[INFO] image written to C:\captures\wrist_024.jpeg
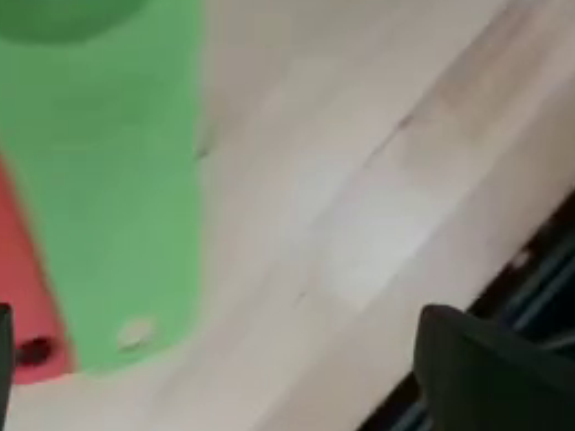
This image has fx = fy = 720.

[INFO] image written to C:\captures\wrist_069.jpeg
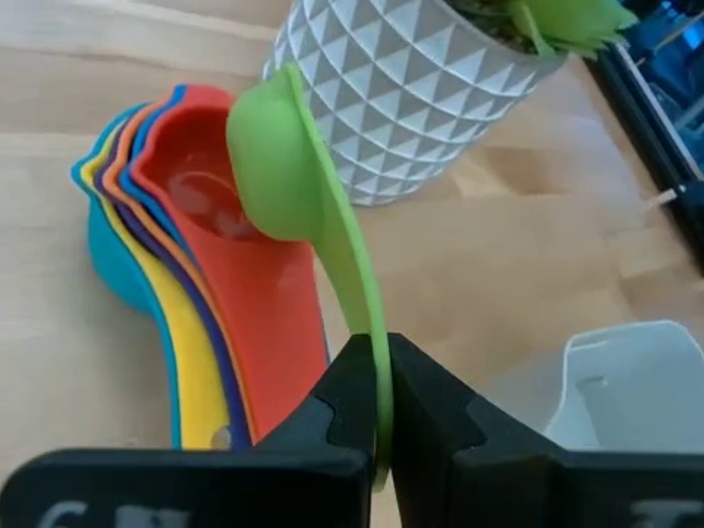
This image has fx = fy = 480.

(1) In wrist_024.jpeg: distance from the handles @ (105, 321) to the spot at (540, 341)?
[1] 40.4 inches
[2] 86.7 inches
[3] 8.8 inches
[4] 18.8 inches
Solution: [3]
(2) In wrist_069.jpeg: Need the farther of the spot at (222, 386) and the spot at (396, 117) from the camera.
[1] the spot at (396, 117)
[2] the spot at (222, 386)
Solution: [1]
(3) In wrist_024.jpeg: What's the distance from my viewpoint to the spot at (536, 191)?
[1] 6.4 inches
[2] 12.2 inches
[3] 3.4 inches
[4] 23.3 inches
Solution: [2]
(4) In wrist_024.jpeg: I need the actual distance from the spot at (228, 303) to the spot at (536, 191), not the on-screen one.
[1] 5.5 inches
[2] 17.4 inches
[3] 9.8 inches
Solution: [1]
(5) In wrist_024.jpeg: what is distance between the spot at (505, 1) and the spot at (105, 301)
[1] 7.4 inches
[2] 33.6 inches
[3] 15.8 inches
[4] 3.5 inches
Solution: [1]
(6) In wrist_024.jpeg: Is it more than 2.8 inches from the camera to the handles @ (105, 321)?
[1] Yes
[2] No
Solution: [1]
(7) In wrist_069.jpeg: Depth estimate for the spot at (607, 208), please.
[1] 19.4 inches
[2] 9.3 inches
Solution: [1]
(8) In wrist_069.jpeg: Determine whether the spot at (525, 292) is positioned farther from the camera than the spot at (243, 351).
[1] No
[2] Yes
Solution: [2]
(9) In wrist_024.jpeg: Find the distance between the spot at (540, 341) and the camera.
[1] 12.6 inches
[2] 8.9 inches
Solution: [1]
